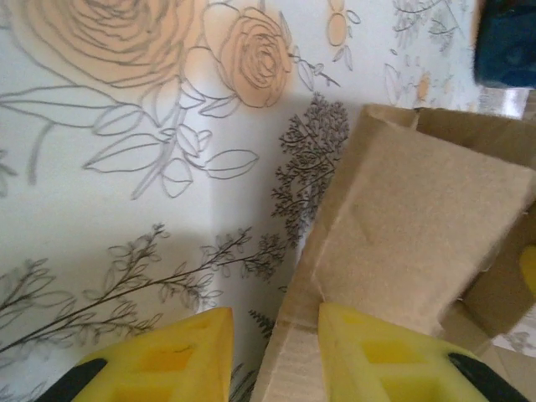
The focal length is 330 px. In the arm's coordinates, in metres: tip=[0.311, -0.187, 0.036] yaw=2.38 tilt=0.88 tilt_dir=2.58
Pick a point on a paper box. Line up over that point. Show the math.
Paper box: at (410, 218)
Spot straight below the gripper: (277, 320)
Offset right in the picture: about 0.023 m
Offset up in the picture: about 0.031 m
Picture right, in the arm's axes = (cos(yaw), sin(yaw)) = (cos(2.38), sin(2.38)) = (-0.724, 0.690)
Picture up, in the arm's axes = (-sin(yaw), cos(yaw)) = (-0.690, -0.724)
Move = offset right * picture right + offset up * picture up = 0.023 * (-0.724, 0.690) + 0.031 * (-0.690, -0.724) = (-0.038, -0.007) m
Goal = tip + move = (0.311, -0.187) + (-0.038, -0.007) = (0.273, -0.194) m
Distance to move = sqrt((-0.038)^2 + (-0.007)^2) = 0.039 m
Lined up before moving (within 0.02 m)? 0.039 >= 0.02, so no
